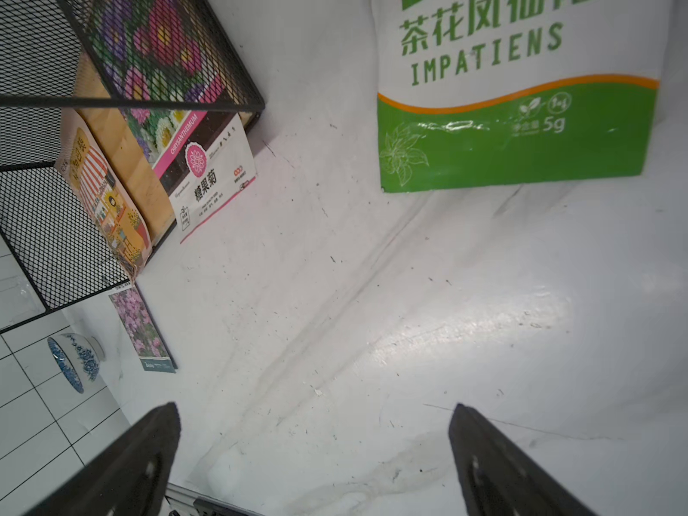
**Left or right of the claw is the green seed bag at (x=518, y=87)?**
Right

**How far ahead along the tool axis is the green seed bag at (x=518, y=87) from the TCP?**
Approx. 8 cm

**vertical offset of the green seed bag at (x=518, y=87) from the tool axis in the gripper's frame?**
Up: 9 cm

